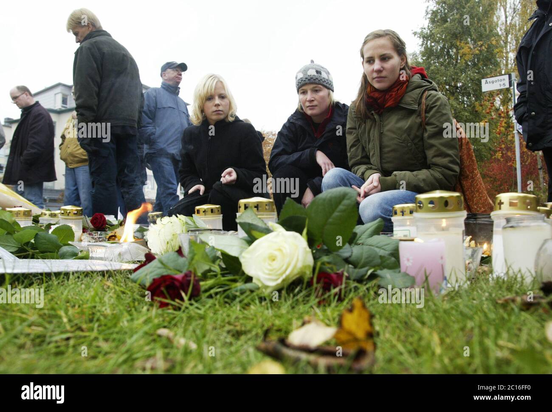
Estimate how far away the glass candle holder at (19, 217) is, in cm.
298.0
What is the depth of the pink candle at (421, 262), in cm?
134.1
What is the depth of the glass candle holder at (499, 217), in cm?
153.2
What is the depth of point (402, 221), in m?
1.93
